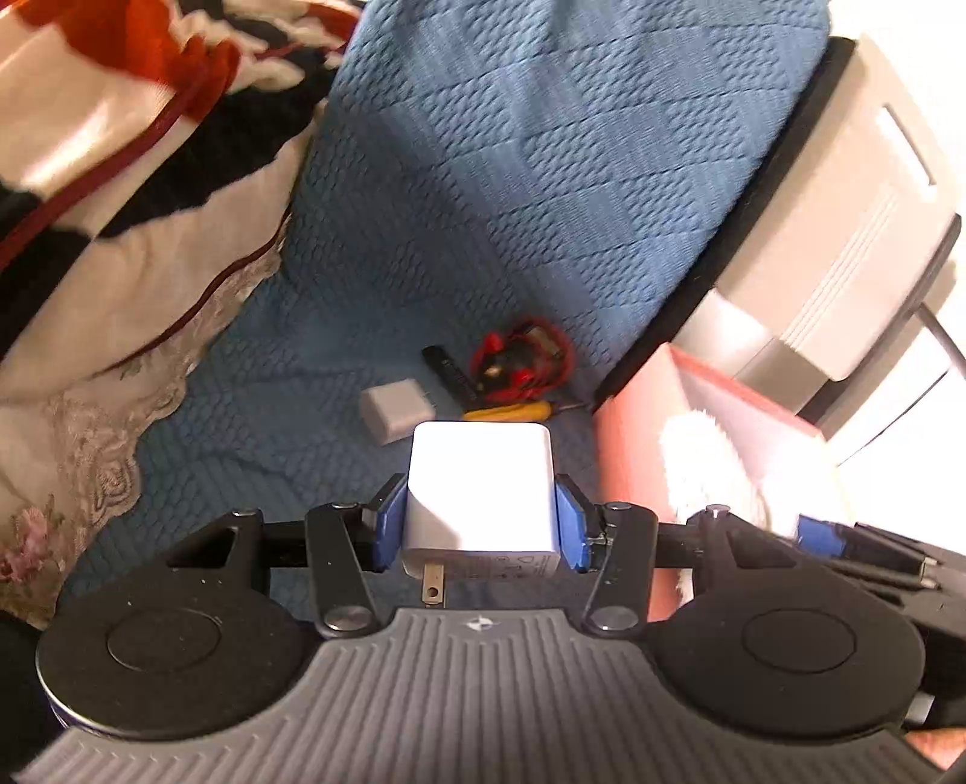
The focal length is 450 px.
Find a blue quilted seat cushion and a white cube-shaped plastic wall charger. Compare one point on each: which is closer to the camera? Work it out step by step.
Blue quilted seat cushion: pixel (508, 159), depth ≈ 34.0 cm
White cube-shaped plastic wall charger: pixel (481, 507), depth ≈ 12.8 cm
Depths: 12.8 < 34.0
Closer: white cube-shaped plastic wall charger
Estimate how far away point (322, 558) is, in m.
0.08
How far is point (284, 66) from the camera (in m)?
0.30
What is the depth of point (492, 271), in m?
0.41
